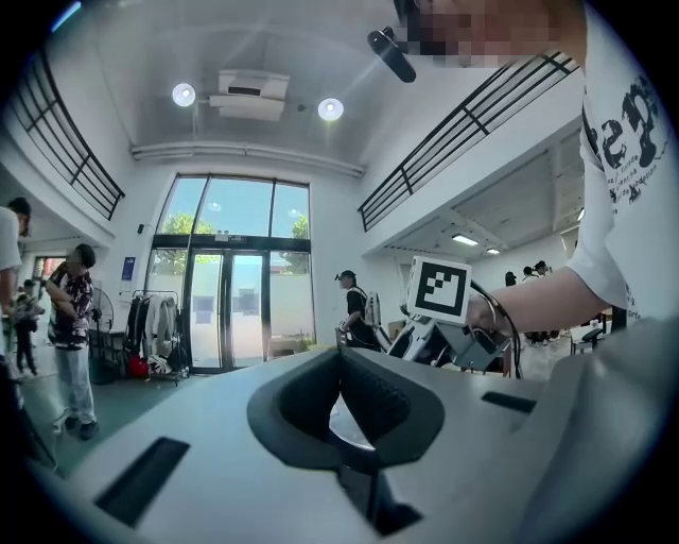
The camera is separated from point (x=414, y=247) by 4815 mm.
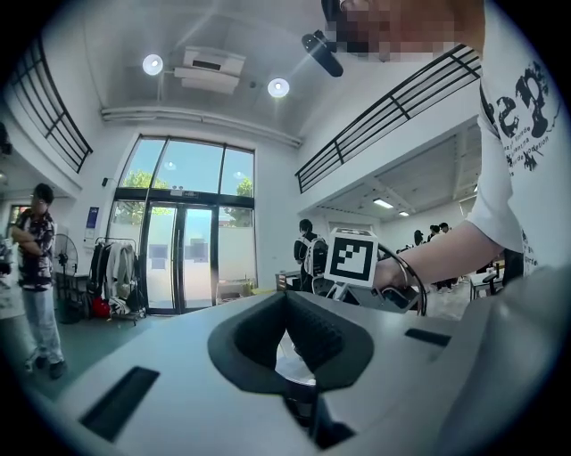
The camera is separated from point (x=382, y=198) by 3980 mm.
